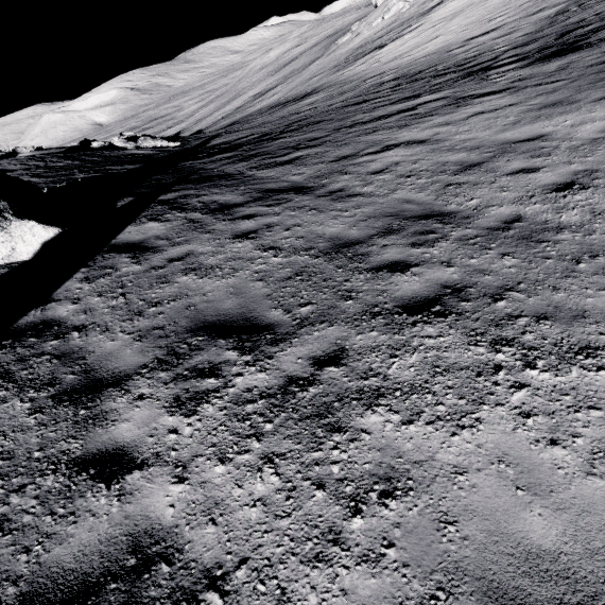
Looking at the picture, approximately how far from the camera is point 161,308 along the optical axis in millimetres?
5170

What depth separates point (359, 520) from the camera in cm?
242

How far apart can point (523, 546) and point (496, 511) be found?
0.76 ft

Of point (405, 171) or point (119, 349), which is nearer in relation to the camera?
point (119, 349)

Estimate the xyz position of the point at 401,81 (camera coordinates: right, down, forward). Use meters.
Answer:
(5.60, -12.41, 19.45)

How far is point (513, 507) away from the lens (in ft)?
7.52

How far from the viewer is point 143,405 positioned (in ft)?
12.0

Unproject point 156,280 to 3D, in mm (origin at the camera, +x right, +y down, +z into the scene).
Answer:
(-2500, -365, 5917)

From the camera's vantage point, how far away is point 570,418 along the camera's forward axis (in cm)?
269

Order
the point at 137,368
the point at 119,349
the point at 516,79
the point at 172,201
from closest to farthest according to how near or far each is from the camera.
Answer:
the point at 137,368, the point at 119,349, the point at 172,201, the point at 516,79

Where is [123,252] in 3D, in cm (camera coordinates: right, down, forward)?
(-371, -104, 720)

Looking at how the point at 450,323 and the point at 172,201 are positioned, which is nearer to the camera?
the point at 450,323

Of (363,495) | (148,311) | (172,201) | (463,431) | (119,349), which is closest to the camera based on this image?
(363,495)

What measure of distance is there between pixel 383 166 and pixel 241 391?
25.0 feet

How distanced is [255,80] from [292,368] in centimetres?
8072

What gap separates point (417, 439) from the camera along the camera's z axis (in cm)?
279

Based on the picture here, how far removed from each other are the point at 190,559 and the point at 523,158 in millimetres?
8834

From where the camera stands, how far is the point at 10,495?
301 centimetres

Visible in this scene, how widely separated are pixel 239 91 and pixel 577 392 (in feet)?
262

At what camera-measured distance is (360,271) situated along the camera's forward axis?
5.07 meters

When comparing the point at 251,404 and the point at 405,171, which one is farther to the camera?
the point at 405,171

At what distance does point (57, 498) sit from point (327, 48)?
60798 mm

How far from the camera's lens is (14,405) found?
389 cm
